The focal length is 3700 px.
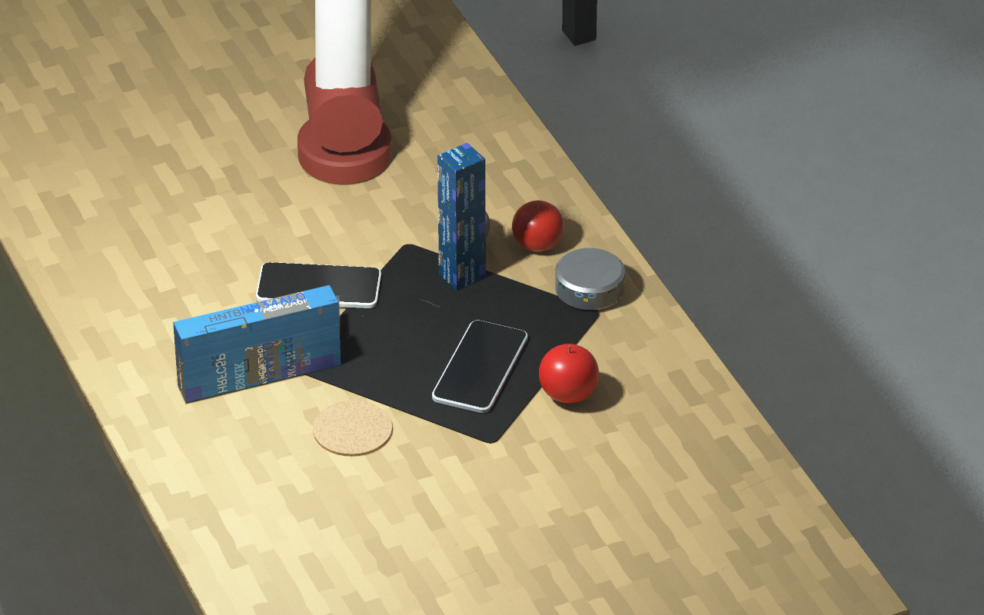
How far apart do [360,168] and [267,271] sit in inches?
8.50

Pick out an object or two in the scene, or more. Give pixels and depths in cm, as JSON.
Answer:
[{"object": "phone", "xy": [310, 277], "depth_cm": 453.5}]

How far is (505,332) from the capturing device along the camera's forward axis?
4.456 metres

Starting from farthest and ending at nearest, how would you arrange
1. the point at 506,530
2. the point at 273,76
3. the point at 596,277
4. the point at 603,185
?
the point at 603,185
the point at 273,76
the point at 596,277
the point at 506,530

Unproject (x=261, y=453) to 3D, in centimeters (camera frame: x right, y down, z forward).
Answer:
(-26.8, 16.9, 430.9)

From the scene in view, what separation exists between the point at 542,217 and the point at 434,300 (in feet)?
0.560

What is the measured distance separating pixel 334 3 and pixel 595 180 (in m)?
1.249

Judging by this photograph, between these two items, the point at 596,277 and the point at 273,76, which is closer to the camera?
the point at 596,277

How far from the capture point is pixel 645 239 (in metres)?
5.612

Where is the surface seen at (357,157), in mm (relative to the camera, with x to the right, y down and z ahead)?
(-170, -189, 4675)

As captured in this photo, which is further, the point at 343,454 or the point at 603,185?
the point at 603,185

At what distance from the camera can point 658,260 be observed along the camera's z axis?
18.289 ft

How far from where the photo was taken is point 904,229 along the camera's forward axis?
5630 millimetres

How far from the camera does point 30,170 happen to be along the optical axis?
471.2cm

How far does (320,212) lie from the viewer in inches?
182.96

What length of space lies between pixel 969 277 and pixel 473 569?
5.255 feet

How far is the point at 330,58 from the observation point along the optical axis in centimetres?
459.1

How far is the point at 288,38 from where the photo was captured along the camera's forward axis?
4927 mm
